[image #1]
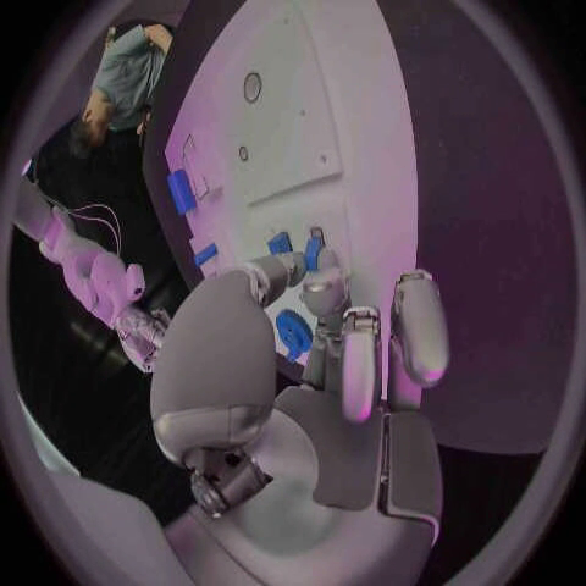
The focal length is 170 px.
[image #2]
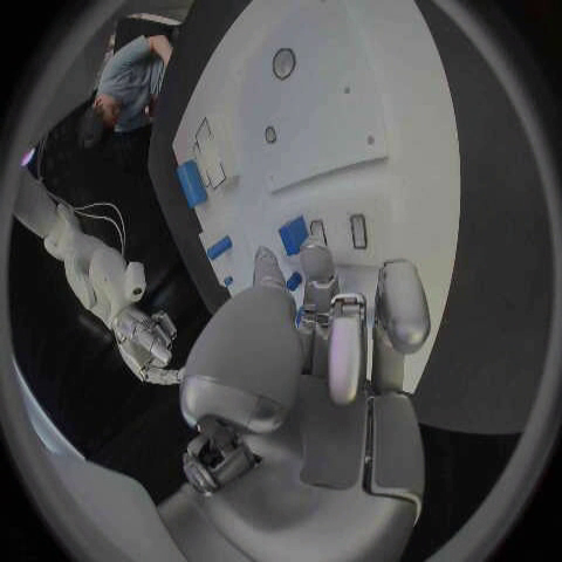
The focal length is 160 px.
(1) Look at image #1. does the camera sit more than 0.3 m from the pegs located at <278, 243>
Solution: Nope
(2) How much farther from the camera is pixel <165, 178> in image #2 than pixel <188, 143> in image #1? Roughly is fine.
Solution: 0.16 m
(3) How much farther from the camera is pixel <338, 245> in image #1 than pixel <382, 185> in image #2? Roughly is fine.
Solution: 0.04 m
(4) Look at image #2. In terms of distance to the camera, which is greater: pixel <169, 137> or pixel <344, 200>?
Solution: Pixel <169, 137>
